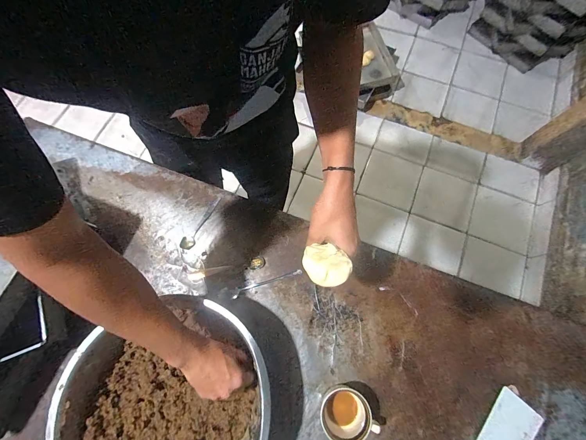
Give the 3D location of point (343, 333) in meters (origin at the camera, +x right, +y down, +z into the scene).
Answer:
(0.110, 0.247, 0.605)

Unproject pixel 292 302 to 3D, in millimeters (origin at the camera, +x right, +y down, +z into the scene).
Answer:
(0, 183, 622)

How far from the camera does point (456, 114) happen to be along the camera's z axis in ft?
5.653

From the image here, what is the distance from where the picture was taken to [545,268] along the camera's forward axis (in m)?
1.286

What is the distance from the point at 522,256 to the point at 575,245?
0.697 ft

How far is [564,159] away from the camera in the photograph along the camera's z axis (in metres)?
1.395

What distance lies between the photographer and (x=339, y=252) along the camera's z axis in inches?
14.91

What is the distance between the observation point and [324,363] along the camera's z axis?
1.923ft

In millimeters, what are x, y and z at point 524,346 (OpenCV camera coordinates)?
(493, 268, 592)

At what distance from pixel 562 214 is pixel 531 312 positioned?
107.7 cm

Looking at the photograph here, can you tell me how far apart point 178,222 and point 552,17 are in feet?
7.467

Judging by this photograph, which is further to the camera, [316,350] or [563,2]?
[563,2]

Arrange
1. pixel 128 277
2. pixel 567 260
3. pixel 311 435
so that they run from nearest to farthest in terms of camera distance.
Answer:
pixel 128 277 < pixel 311 435 < pixel 567 260

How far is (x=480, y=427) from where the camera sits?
55.8 cm

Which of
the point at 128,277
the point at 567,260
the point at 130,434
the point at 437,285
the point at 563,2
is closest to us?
the point at 128,277

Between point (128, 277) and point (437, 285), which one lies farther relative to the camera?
point (437, 285)

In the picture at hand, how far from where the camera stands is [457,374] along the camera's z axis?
581 millimetres

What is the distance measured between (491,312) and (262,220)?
1.814ft

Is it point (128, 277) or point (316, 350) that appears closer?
point (128, 277)

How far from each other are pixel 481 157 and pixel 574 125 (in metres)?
0.402

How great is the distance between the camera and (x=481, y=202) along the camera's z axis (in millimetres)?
1592

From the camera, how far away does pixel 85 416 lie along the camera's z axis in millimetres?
484

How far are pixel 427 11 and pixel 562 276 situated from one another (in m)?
1.766
